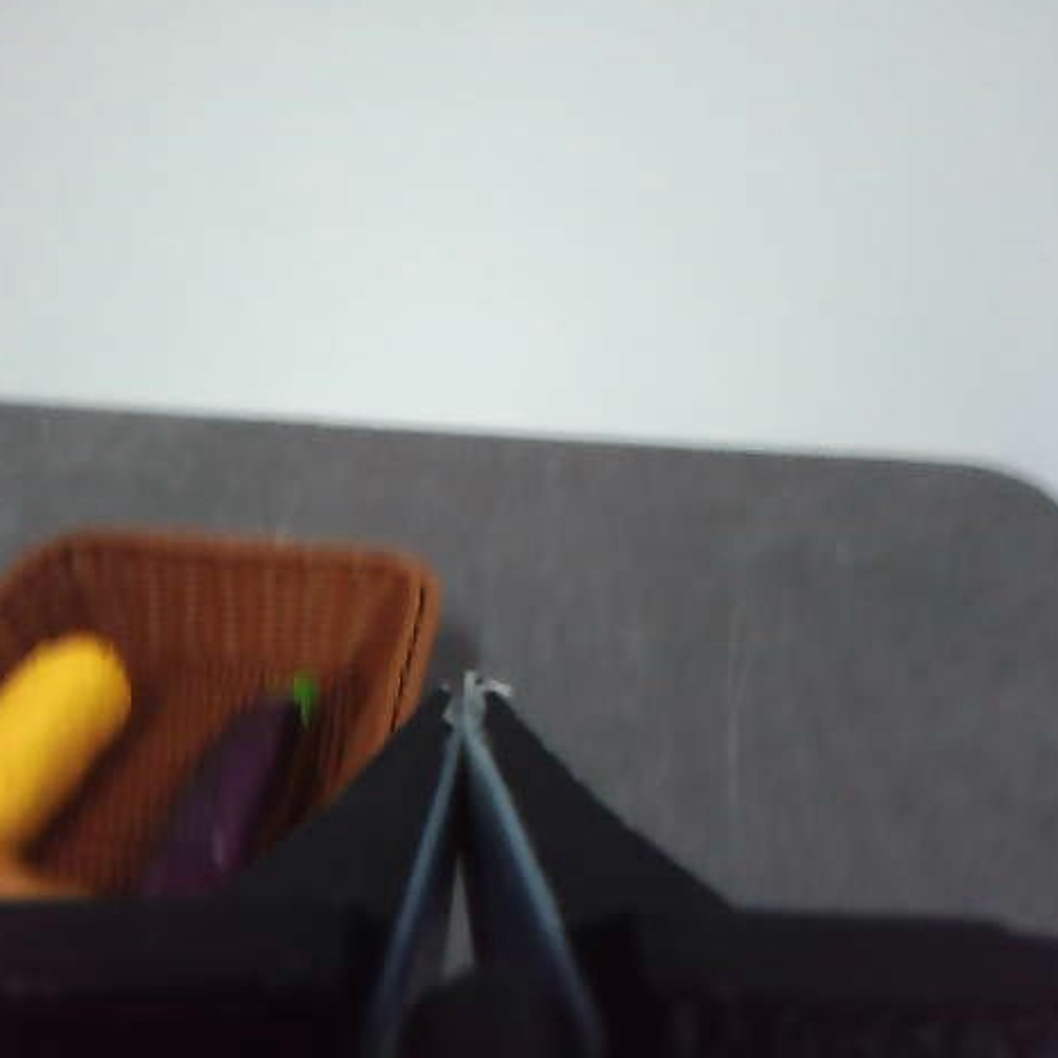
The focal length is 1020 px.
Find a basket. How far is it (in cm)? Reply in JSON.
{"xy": [213, 622], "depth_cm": 49.3}
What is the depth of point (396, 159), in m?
0.695
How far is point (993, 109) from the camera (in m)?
0.653
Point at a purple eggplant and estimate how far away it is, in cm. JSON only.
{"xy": [218, 819], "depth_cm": 35.0}
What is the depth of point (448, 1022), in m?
0.089
